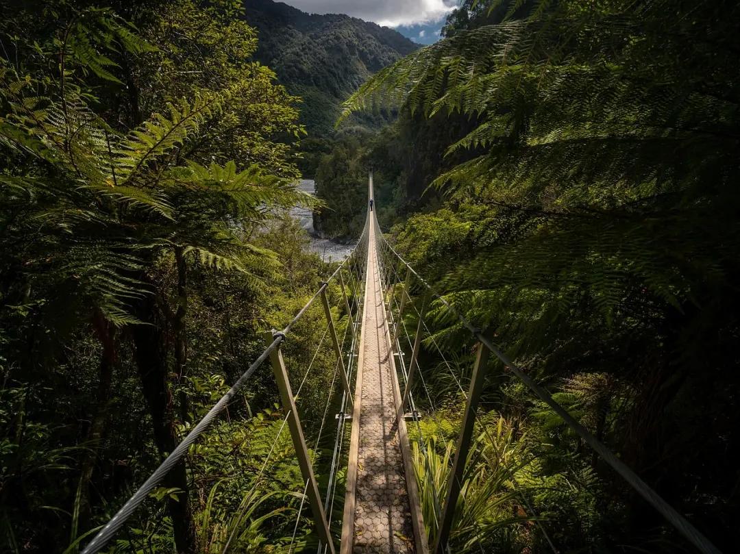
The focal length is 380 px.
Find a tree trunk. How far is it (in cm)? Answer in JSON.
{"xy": [163, 415], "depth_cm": 309.1}
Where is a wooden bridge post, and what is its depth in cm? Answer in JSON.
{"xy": [299, 444], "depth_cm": 268.0}
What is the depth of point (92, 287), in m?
2.037
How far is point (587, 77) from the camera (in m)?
2.236
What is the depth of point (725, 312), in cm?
184.2
